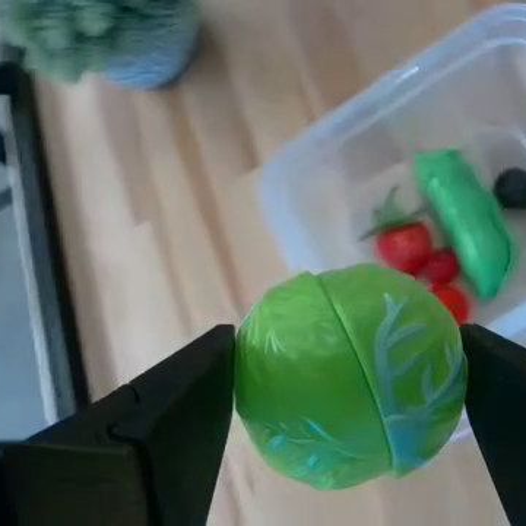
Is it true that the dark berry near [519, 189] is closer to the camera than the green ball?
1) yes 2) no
2) no
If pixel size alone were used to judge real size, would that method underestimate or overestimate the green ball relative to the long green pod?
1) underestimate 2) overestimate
2) overestimate
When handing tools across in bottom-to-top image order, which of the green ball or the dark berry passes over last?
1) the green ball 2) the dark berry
2) the dark berry
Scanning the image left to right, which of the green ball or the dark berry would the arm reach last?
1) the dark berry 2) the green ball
1) the dark berry
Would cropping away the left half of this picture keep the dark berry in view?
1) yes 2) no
1) yes
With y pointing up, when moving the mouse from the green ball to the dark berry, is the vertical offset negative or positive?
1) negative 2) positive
2) positive
